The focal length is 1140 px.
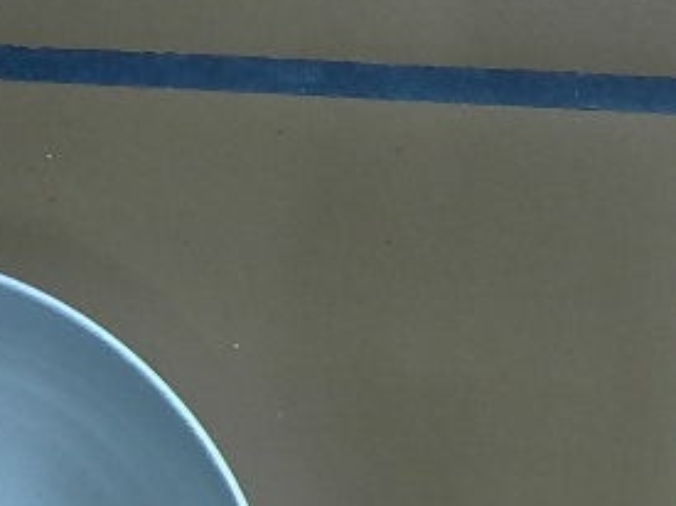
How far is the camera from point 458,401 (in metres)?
0.311

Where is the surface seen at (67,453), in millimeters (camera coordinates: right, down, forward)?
(-74, 56, 322)

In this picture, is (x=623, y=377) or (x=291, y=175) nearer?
(x=623, y=377)

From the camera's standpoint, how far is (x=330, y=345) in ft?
1.045

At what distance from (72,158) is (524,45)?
0.130 metres

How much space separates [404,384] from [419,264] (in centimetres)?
3.4

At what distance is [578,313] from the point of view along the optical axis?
0.307 m

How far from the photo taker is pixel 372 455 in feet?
1.030

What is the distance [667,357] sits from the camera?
0.989ft

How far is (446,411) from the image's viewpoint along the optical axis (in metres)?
0.311

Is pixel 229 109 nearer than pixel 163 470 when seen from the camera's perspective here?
No

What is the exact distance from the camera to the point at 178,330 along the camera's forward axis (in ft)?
1.072

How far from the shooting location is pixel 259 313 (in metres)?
0.323

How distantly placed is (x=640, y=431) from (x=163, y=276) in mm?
140

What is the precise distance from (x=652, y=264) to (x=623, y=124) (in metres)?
0.039

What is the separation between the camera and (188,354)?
326 millimetres

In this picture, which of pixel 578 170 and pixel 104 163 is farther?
pixel 104 163

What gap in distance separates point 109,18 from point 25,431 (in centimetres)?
11.8

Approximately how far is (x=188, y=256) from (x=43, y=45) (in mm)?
72

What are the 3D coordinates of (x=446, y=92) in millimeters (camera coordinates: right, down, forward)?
(30, -44, 318)

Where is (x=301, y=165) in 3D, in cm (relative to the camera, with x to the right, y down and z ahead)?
(-1.0, -2.4, 32.4)
